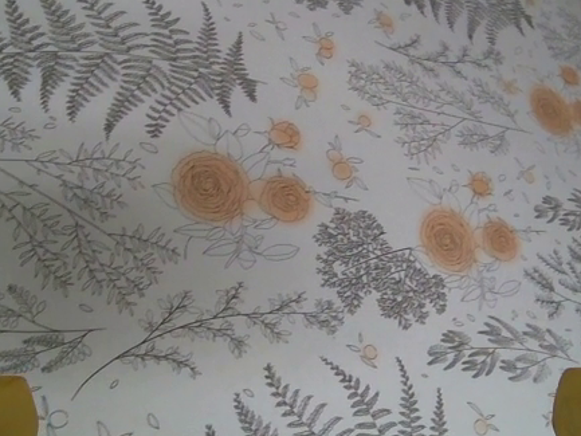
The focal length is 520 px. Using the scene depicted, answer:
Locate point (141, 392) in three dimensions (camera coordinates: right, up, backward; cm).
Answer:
(-6.2, -7.2, -21.7)

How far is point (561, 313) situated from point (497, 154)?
11.2 cm

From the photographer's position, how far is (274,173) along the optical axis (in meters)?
0.283

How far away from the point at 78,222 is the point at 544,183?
30.9 cm

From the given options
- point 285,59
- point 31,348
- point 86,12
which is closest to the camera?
point 31,348

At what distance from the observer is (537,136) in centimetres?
38.8

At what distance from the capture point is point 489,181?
34.9cm

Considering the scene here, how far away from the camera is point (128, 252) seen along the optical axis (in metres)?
0.236

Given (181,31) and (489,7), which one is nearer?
(181,31)

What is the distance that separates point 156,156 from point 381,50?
0.181 m

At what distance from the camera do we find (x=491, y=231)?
33.3cm

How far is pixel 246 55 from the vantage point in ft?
1.004

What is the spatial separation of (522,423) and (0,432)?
27.8 cm

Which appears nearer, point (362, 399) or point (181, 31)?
point (362, 399)

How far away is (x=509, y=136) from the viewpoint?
375mm

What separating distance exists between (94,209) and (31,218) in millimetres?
26

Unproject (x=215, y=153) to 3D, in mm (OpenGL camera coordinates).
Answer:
(-39, 34, -273)

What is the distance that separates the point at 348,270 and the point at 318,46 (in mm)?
148

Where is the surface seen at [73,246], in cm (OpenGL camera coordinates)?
(-9.5, -1.2, -22.8)

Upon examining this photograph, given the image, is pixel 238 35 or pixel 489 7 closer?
pixel 238 35

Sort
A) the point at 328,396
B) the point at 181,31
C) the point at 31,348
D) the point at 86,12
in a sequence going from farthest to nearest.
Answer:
1. the point at 181,31
2. the point at 86,12
3. the point at 328,396
4. the point at 31,348

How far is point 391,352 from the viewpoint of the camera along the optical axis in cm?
27.1

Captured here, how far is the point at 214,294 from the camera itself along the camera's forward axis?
24.5 centimetres
